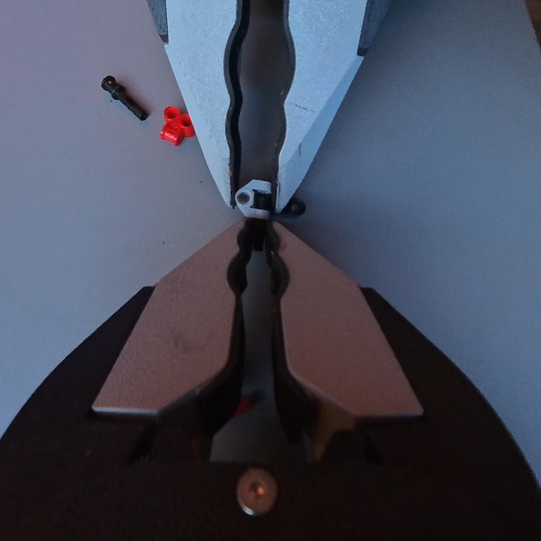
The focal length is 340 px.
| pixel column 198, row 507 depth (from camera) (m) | 0.050 |
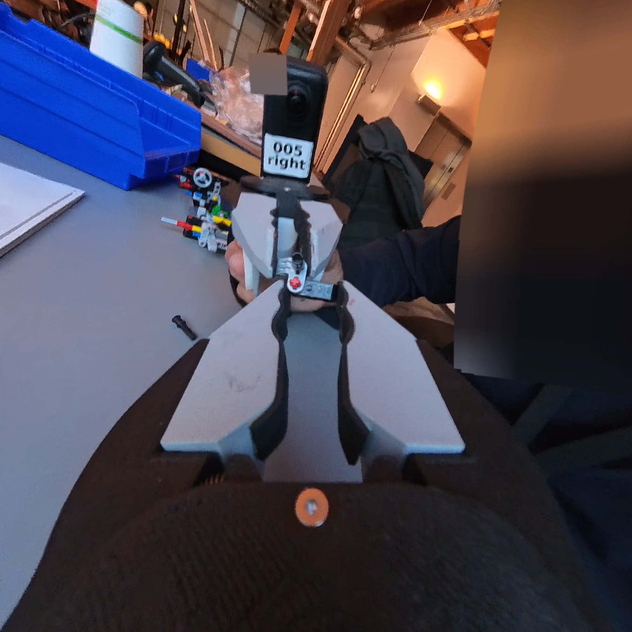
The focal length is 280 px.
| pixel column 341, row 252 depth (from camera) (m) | 0.369 |
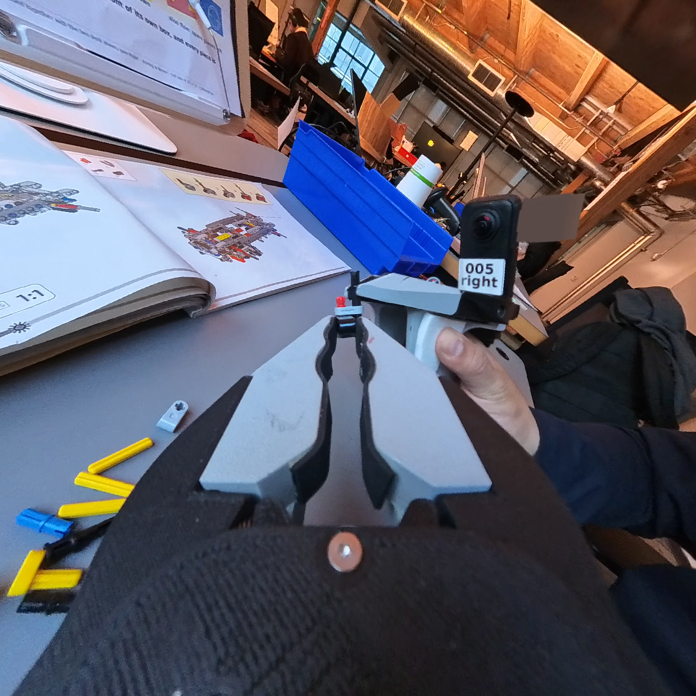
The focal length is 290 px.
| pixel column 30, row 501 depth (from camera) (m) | 0.106 |
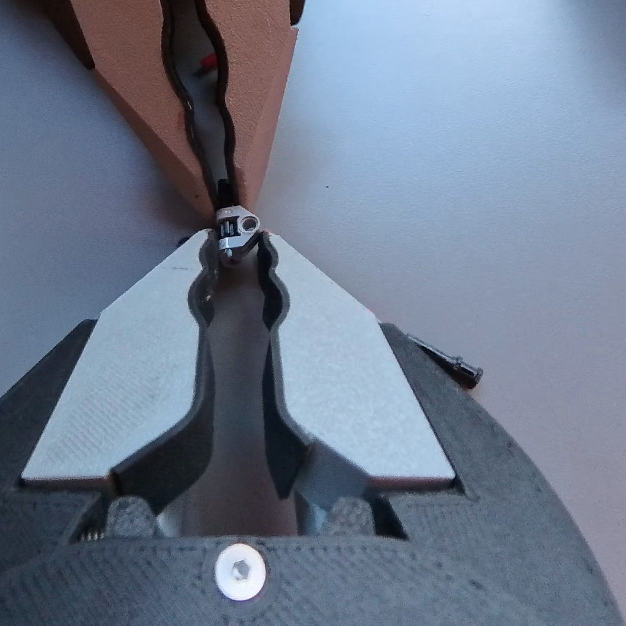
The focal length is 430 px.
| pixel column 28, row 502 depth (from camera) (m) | 0.057 |
